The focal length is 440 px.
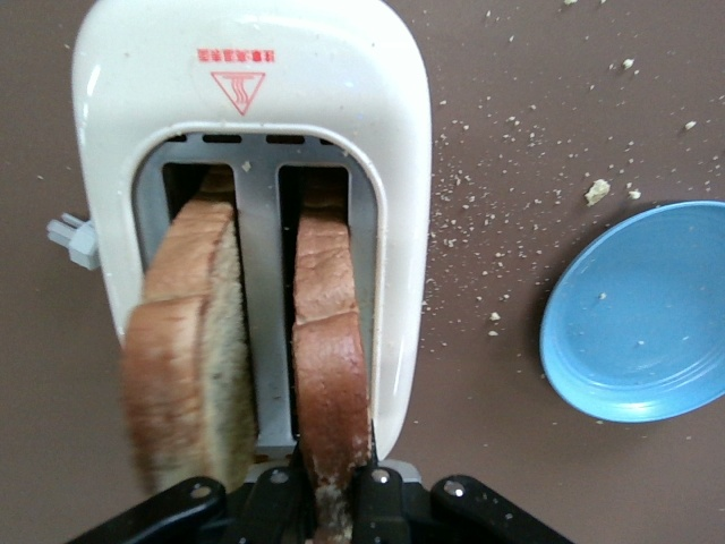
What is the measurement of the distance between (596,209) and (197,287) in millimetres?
307

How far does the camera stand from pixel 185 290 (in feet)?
0.396

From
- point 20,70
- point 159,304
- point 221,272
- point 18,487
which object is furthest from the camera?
point 18,487

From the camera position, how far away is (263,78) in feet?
0.460

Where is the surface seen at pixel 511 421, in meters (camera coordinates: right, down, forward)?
(0.136, 0.135, 0.410)

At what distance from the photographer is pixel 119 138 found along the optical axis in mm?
147

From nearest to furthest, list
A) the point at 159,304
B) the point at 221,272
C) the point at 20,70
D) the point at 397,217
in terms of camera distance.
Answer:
1. the point at 159,304
2. the point at 221,272
3. the point at 397,217
4. the point at 20,70

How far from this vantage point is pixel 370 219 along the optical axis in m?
0.162

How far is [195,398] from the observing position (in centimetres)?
11.0

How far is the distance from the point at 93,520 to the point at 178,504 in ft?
1.488

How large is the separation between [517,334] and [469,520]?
29.4 cm

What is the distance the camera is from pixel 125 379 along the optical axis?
10.6 cm

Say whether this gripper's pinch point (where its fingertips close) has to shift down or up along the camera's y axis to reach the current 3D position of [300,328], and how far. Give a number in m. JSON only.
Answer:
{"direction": "up", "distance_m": 0.048}

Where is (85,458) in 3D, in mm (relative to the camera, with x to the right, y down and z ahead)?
(-264, 171, 409)

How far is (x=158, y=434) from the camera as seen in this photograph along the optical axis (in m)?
0.108

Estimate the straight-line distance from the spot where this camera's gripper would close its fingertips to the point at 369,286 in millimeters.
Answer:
60

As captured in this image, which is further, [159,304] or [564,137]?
[564,137]

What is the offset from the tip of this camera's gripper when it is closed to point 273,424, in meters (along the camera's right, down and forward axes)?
(-0.033, 0.007, 0.041)

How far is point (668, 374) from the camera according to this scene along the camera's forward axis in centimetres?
38.3

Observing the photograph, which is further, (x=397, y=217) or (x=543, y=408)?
(x=543, y=408)

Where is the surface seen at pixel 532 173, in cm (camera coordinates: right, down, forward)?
(12.1, -7.5, 31.7)

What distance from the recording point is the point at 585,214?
0.331 m

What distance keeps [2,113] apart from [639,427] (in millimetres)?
579

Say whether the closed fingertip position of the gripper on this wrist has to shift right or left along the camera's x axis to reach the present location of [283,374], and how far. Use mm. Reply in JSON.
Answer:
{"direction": "left", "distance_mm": 26}

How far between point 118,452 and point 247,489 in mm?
367

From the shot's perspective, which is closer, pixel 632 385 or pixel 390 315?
pixel 390 315

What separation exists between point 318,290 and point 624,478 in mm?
468
